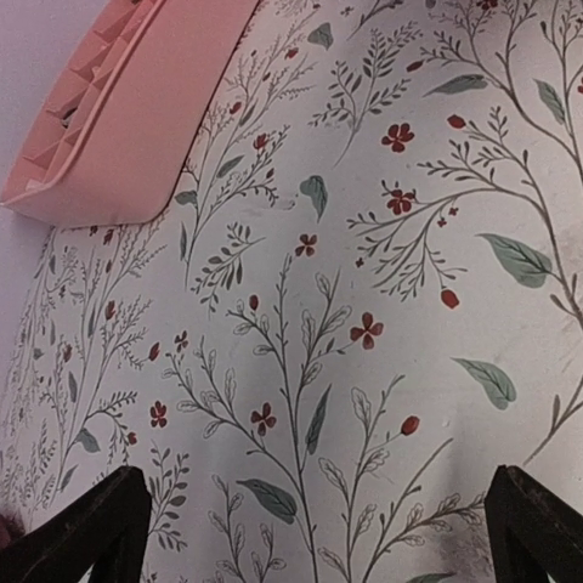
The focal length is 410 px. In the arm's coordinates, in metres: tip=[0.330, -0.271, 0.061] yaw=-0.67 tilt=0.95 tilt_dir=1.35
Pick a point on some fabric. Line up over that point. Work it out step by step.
Fabric: at (419, 273)
Going straight down, the gripper lands at: (401, 475)
Error right in the picture: about 0.012 m
Error up in the picture: about 0.077 m
Picture right, in the arm's axes = (cos(yaw), sin(yaw)) = (cos(-0.67), sin(-0.67)) = (0.784, -0.621)
Picture up, in the arm's axes = (-sin(yaw), cos(yaw)) = (0.621, 0.784)
Move = error right * picture right + error up * picture up = 0.012 * (0.784, -0.621) + 0.077 * (0.621, 0.784) = (0.057, 0.053) m
Target = tip + move = (0.330, -0.271) + (0.057, 0.053) = (0.387, -0.218) m
Distance to move = sqrt(0.057^2 + 0.053^2) = 0.078 m
Lined up before moving (within 0.02 m)? 0.078 >= 0.02, so no
